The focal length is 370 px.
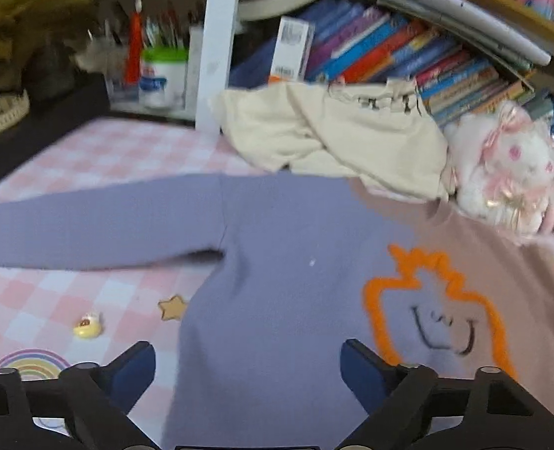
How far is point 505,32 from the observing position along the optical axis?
0.39m

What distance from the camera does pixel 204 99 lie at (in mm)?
505

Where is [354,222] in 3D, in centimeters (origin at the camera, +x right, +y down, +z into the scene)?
(7.9, -0.3, 37.5)

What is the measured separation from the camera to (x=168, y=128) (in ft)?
1.73

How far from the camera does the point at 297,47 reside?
0.48 metres

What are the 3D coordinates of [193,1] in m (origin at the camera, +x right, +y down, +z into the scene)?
(-0.163, -0.473, 0.662)

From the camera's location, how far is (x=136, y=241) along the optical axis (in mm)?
290

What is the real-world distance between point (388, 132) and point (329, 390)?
0.39 meters

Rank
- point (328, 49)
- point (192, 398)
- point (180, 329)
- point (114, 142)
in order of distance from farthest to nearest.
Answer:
point (328, 49) > point (114, 142) > point (180, 329) > point (192, 398)

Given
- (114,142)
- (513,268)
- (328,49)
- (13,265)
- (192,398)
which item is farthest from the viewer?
(328,49)

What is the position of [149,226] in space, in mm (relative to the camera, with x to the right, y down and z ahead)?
(-109, 1, 305)

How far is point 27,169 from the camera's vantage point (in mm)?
368

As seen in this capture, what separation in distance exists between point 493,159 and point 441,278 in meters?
0.22

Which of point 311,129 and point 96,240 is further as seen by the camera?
point 311,129

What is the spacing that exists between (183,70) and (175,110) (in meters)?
0.07

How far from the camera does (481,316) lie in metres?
0.29

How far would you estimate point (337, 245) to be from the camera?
0.34 metres

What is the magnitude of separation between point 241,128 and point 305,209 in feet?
0.56

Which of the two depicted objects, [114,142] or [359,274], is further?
[114,142]

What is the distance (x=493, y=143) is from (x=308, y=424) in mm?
434

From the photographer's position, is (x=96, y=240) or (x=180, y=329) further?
(x=96, y=240)

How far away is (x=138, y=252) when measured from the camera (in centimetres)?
27.9

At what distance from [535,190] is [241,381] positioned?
0.48m
